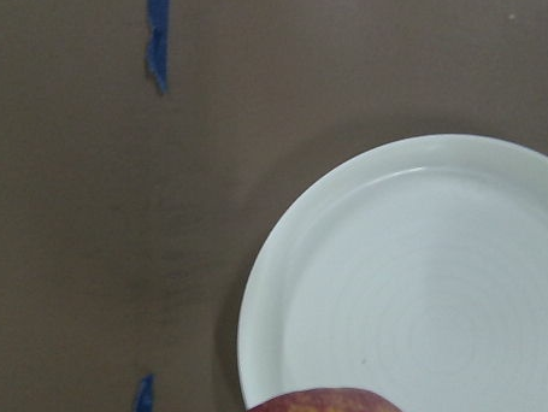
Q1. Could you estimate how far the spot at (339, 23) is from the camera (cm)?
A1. 26.0

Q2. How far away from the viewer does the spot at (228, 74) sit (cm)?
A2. 25.7

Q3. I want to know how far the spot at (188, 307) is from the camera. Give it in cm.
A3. 25.2

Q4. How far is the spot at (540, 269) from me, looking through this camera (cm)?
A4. 25.2

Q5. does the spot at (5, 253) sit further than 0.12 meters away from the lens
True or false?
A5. True.

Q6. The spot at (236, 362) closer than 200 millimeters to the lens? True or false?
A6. False.

